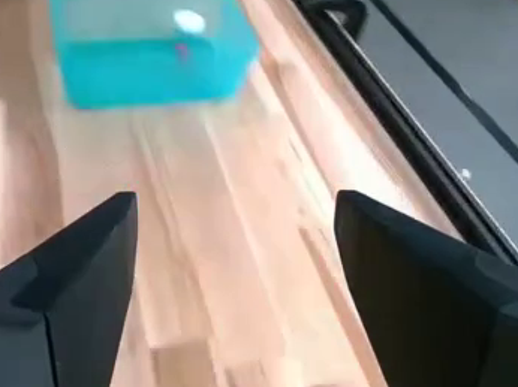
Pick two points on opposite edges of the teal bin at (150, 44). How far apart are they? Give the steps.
True span: about 17.9 cm
Opposite edges: (54, 44), (258, 44)
Span in the image = 258 - 54 = 204 px
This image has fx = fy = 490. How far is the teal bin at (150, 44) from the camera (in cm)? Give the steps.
Depth = focal length * true span / span in the image = 490 * 17.9 / 204 = 43.0 cm
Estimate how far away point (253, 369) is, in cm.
29.8
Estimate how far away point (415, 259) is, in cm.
7.3
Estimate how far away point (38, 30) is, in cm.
51.0
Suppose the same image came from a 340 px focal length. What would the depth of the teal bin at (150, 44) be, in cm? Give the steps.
Depth = focal length * true span / span in the image = 340 * 17.9 / 204 = 29.8 cm
